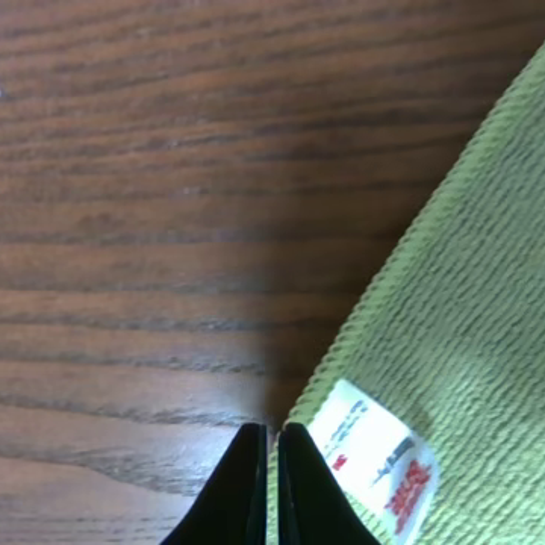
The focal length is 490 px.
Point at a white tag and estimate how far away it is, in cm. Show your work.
Location: (377, 454)
Edge pixels: (324, 404), (428, 510)
Span in the image = sqrt((428 - 324)^2 + (510 - 404)^2) = 148 px
Real span: about 3.4 cm
Depth = focal length * real span / span in the image = 490 * 3.4 / 148 = 11.3 cm
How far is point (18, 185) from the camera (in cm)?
13.4
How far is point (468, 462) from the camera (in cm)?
11.1
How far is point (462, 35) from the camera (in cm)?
11.1
